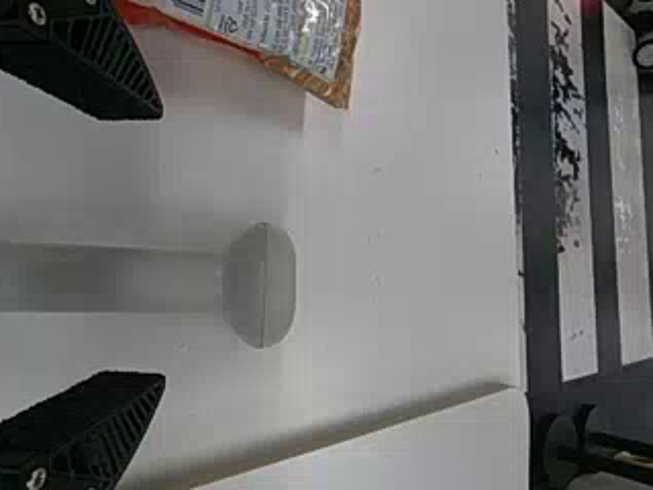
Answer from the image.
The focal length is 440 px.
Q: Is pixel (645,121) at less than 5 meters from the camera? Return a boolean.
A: true
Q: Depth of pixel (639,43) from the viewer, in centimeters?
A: 309.9 centimeters
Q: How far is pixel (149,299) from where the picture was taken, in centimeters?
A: 24.4 centimeters
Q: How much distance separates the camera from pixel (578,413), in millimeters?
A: 2179 millimeters
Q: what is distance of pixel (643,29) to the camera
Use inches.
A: 122.3 inches
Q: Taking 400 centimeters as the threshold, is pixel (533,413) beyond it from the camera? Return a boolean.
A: false
